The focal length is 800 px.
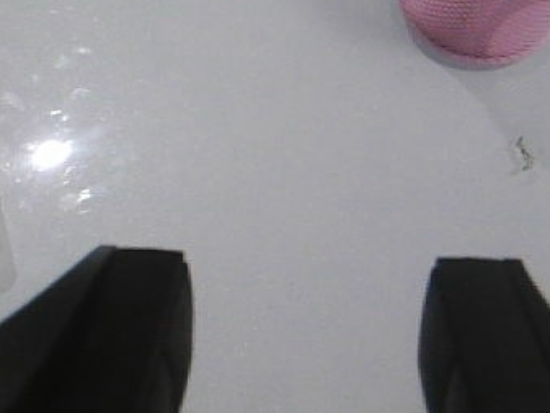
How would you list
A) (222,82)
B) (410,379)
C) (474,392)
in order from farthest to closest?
(222,82) → (410,379) → (474,392)

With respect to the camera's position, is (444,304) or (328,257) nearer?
(444,304)

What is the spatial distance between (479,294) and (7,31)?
34.7 cm

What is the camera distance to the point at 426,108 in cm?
37.7

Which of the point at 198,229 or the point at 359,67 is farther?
the point at 359,67

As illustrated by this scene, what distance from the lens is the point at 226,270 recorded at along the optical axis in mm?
347

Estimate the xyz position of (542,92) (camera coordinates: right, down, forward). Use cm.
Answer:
(13.0, -5.5, 37.9)

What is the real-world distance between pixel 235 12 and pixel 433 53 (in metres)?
0.102

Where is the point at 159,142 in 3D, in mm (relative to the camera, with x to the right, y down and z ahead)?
(-53, -30, 371)

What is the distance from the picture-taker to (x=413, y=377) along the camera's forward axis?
1.077 ft

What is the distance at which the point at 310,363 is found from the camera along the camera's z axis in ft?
1.085

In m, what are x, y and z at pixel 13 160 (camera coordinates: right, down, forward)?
(-0.118, -0.021, 0.369)

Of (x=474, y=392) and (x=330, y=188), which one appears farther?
(x=330, y=188)

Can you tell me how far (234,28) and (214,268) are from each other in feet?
0.413

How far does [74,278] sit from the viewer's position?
0.107 meters

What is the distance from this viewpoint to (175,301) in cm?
10.7

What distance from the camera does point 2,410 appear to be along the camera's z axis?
79mm

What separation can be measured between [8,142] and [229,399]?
15.4cm

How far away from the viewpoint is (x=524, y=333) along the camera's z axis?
97 mm

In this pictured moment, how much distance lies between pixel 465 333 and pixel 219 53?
0.312 meters

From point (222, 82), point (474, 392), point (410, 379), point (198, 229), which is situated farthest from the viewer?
point (222, 82)

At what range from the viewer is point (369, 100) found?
1.244 feet

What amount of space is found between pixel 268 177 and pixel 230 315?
65mm
